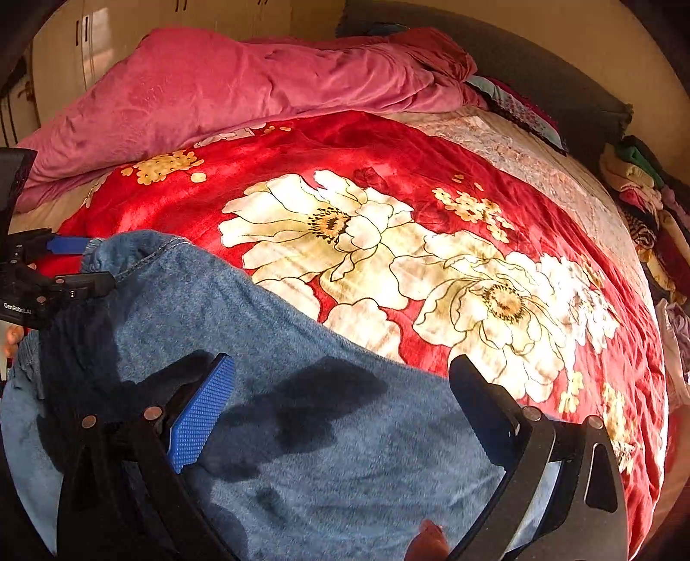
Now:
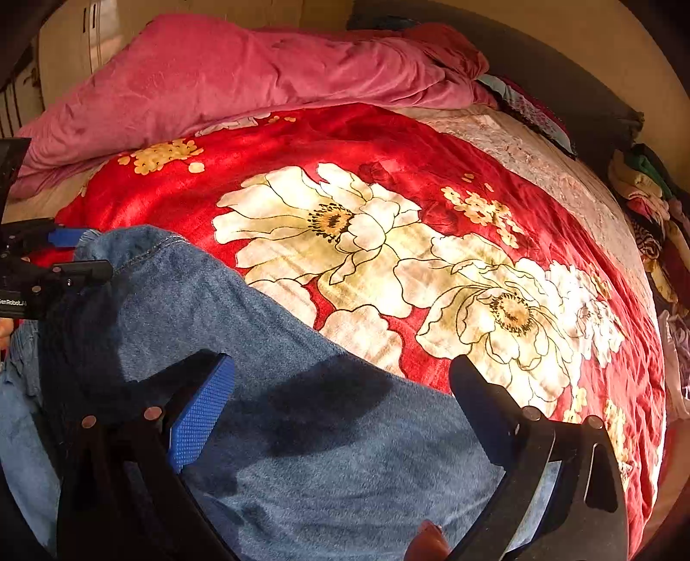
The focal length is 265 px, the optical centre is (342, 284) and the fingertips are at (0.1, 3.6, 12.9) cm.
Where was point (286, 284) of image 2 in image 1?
[290, 282]
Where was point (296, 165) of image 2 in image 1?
[294, 172]
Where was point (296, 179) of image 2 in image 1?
[294, 186]
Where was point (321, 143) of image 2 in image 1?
[317, 151]
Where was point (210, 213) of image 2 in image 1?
[216, 219]
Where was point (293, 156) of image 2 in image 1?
[290, 164]
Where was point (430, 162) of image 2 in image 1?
[421, 165]
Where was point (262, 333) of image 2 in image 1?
[270, 328]
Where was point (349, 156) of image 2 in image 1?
[343, 162]
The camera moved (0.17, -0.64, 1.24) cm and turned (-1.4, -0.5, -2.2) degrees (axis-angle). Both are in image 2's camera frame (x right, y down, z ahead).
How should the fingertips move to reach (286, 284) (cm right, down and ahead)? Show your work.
In image 1: (290, 282)
Lens distortion: small
Corrected for the turn = (290, 282) rotated by (1.4, 0.5, 2.2) degrees = (293, 274)
Shift in y = 274 - 284 = -10 px
Pixels from centre = 274 - 284 = -10 px
Depth = (focal length × move down - pixels from centre × move ahead) / shift = (265 × (-0.64) - (-10) × 1.24) / (-10) = (-169.6 - (-12.4)) / (-10) = -157.2 / (-10) = 15.7 cm
Right of the camera = (x - centre x) × depth / focal length = (286 - 342) × 15.7 / 265 = -3.3 cm
Down from the camera = (y - centre y) × depth / focal length = (284 - 284) × 15.7 / 265 = 0.0 cm
From the fingertips = (right, down, depth) - fingertips = (-3.3, 0.0, 15.7) - (0.1, 3.6, 12.9) = (-3.4, -3.6, 2.8) cm
Between the fingers? no
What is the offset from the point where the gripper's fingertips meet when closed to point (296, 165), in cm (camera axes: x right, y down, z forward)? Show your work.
In image 1: (294, 172)
Lens distortion: small
Corrected for the turn = (294, 172) rotated by (1.4, 0.5, 2.2) degrees = (300, 163)
Shift in x = 300 - 296 = 4 px, too small to triangulate
Estimated depth ≈ 20.5 cm
Right of the camera ≈ -3.9 cm
Down from the camera ≈ -10.0 cm
From the fingertips = (right, down, depth) - fingertips = (-3.9, -10.0, 20.5) - (0.1, 3.6, 12.9) = (-4.0, -13.6, 7.6) cm
Between the fingers? no
